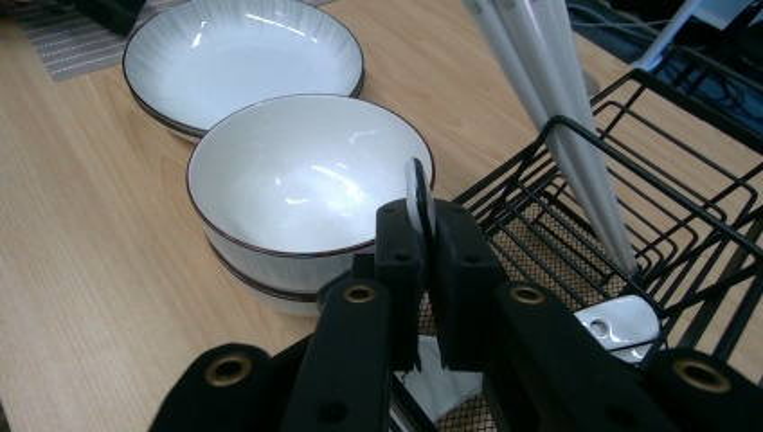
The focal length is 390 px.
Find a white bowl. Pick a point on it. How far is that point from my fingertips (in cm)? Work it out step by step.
Where the fingertips would meet: pixel (411, 238), depth ≈ 11.2 cm
White bowl: pixel (220, 54), depth ≈ 33.8 cm
Forward = object depth − fingertip depth = 33.8 − 11.2 = 22.6 cm
Right of the fingertips ≈ -14.8 cm
Down from the fingertips ≈ -14.6 cm
Straight-line distance = √(forward² + right² + down²) = √(22.6² + (-14.8)² + (-14.6)²) = 30.7 cm
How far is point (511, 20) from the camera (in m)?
0.112
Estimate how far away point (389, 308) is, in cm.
6.9
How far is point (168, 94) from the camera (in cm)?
29.8
